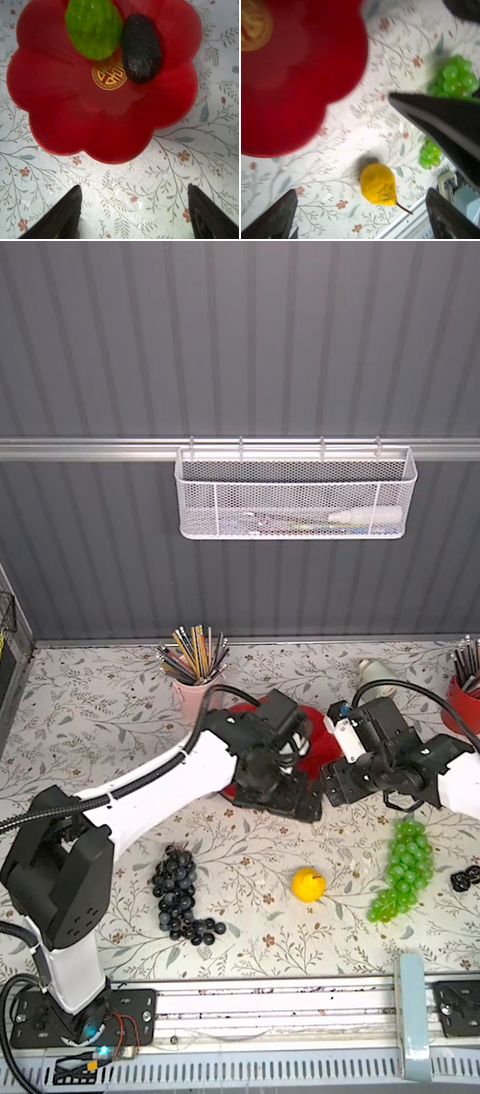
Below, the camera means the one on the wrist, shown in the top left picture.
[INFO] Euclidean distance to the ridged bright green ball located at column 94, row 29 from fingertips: 17.3 centimetres.
